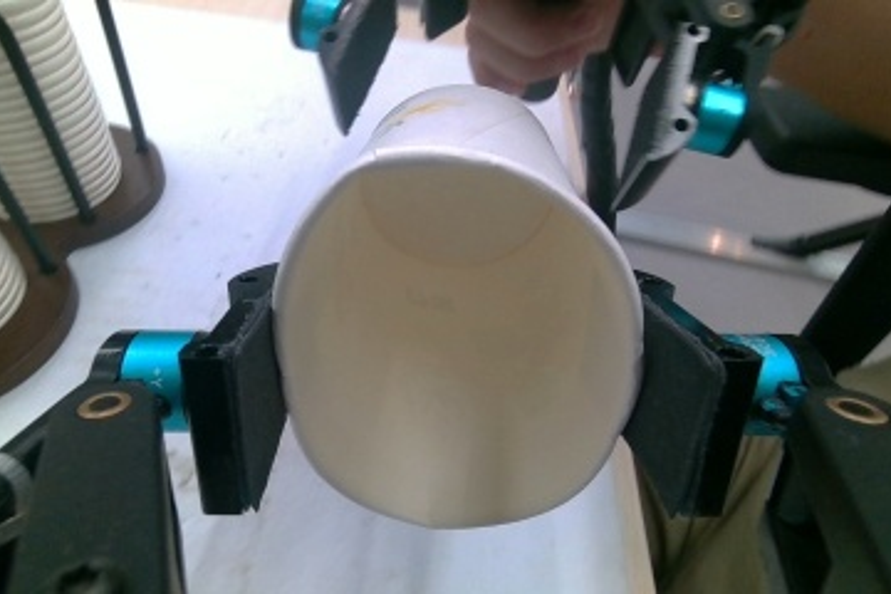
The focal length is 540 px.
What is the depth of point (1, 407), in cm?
22.9
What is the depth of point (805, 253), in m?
1.23
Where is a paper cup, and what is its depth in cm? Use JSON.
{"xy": [451, 394], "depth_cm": 10.3}
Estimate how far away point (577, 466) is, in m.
0.09
